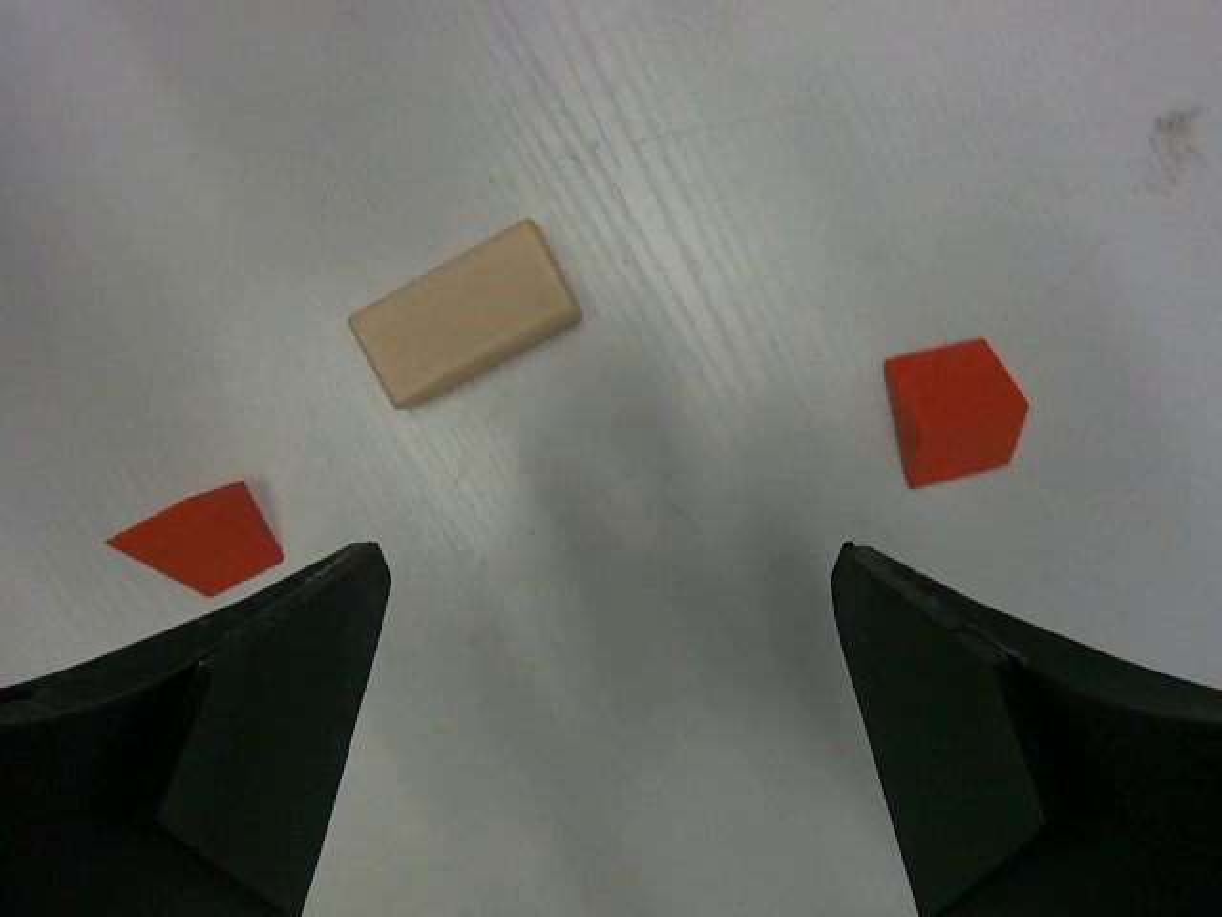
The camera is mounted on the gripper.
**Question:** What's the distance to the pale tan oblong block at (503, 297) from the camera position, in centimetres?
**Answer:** I'd say 20.5 centimetres.

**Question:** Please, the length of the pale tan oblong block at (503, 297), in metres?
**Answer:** I'd say 0.059 metres.

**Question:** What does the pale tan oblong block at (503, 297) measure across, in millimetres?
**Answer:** Approximately 30 millimetres.

